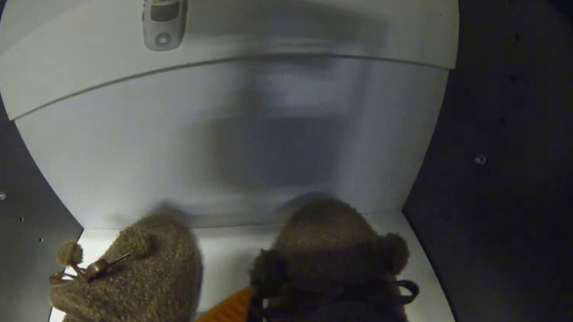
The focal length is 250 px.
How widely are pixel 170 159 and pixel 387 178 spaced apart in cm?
16.8

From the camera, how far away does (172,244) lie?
0.479 ft

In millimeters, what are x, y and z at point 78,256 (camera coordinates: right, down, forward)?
(-137, 67, 109)

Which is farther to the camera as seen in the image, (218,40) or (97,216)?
(97,216)

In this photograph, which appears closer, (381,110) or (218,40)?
(218,40)

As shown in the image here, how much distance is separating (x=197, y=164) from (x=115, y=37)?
0.116 meters

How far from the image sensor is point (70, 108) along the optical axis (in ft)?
0.401

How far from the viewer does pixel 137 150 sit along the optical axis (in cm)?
15.4

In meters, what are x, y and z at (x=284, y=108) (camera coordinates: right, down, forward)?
(-0.001, -0.037, 0.149)

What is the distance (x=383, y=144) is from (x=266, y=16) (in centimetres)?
12.4

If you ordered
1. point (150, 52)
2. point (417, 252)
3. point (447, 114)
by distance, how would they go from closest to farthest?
point (150, 52)
point (447, 114)
point (417, 252)

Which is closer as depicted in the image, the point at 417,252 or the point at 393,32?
the point at 393,32

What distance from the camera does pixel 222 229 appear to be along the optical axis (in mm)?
211

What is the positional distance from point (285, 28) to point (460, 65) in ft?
0.367

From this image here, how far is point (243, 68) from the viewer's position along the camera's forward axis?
130 millimetres

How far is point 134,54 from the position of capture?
0.113 metres

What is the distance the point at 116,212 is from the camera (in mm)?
193

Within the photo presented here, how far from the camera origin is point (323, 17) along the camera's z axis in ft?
0.374

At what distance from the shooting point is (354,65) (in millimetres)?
134

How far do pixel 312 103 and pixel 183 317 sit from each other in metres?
0.168

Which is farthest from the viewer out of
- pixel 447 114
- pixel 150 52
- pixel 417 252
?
pixel 417 252

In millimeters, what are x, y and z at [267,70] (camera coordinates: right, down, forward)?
(-10, -59, 133)

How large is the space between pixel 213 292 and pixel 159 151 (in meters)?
0.123
